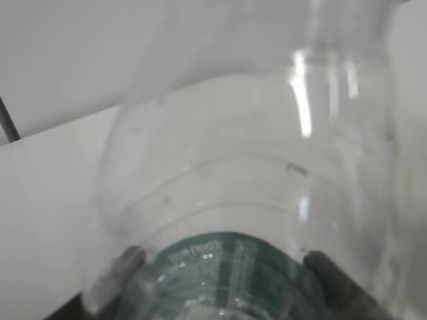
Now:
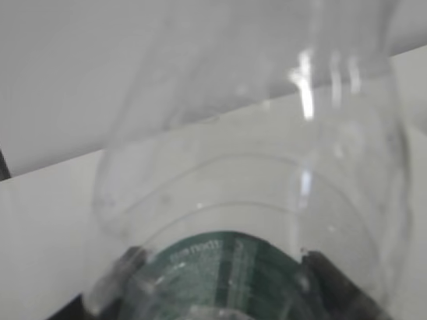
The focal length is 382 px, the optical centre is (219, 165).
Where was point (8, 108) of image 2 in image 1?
[10, 71]
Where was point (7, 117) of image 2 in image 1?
[10, 79]
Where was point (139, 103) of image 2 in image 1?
[138, 61]
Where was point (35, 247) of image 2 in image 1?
[46, 203]
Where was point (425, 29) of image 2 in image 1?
out of view
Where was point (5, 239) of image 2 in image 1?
[18, 196]
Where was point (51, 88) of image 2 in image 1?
[50, 49]
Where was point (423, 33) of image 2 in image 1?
out of view
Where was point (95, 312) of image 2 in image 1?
on the gripper
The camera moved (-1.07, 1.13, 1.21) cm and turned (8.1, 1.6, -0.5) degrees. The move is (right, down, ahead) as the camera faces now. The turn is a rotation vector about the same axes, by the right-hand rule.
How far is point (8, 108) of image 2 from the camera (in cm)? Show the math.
Match in image 1: (10, 71)
Lens distortion: small
Without the rotation = (10, 71) rotated by (-8.1, -1.6, 0.5) degrees = (2, 124)
Parallax in y = 124 - 108 = 16 px
Pixels from centre = 124 - 165 = -41 px
Depth = (focal length * move down - pixels from centre * move ahead) / parallax = (382 * 1.13 - (-41) * 1.21) / 16 = (431.66 - (-49.61)) / 16 = 481.27 / 16 = 30.1 cm
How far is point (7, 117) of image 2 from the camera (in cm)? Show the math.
Match in image 1: (10, 79)
Lens distortion: small
Without the rotation = (10, 79) rotated by (-8.1, -1.6, 0.5) degrees = (1, 132)
Parallax in y = 132 - 117 = 15 px
Pixels from centre = 132 - 165 = -33 px
Depth = (focal length * move down - pixels from centre * move ahead) / parallax = (382 * 1.13 - (-33) * 1.21) / 15 = (431.66 - (-39.93)) / 15 = 471.59 / 15 = 31.4 cm
